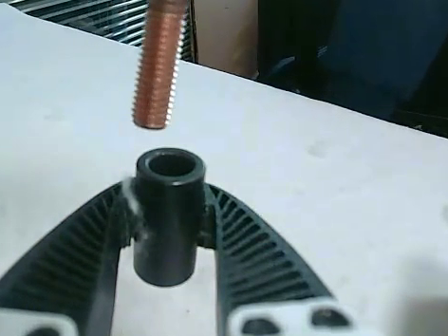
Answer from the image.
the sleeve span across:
2.2 centimeters
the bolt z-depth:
9.0 centimeters
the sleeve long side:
4.2 centimeters
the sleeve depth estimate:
12.0 centimeters
